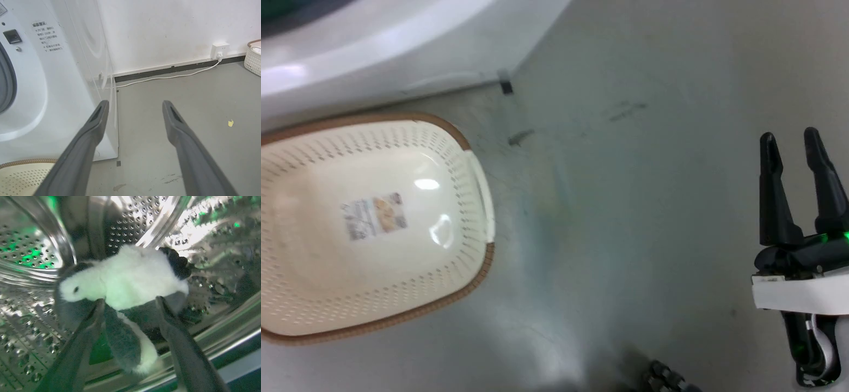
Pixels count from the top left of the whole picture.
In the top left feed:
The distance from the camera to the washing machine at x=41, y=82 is 0.28 m.
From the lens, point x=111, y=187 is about 0.46 m away.
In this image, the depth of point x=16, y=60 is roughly 0.25 m.
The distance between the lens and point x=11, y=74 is 0.27 m.
